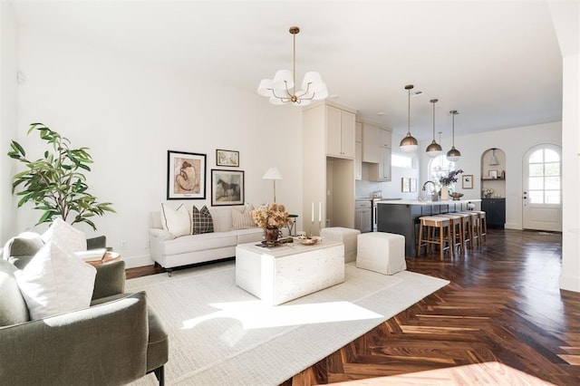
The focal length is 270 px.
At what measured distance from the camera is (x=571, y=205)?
124 inches

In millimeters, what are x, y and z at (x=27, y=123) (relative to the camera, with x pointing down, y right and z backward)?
(-847, -3206, -3312)

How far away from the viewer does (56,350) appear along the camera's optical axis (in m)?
1.03

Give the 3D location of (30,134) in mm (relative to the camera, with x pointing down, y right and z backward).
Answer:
(-717, -3186, -3326)

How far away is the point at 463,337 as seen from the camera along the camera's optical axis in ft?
6.92

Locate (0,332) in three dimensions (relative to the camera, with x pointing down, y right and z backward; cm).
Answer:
(49, -101, -94)

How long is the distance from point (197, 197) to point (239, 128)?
5.17 feet

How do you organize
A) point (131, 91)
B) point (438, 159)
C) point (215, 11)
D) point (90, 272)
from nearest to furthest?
point (90, 272) < point (215, 11) < point (131, 91) < point (438, 159)

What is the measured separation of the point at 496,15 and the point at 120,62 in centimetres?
484

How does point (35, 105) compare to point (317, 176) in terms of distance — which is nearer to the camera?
point (35, 105)

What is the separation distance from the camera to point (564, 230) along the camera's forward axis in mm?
3246

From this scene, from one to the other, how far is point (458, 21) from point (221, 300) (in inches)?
158

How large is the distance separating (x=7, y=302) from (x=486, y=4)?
4.26m

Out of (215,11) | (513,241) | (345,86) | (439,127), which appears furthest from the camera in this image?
(439,127)

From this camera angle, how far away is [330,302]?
2.75 m

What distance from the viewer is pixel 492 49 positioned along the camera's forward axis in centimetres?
366

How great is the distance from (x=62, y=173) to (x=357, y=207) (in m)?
5.60

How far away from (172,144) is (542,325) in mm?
4958

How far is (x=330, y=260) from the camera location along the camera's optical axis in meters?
3.16

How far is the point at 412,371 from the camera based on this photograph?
5.62ft

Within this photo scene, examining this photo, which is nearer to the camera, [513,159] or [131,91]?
[131,91]

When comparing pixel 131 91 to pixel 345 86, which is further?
pixel 345 86

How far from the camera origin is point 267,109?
18.5 feet
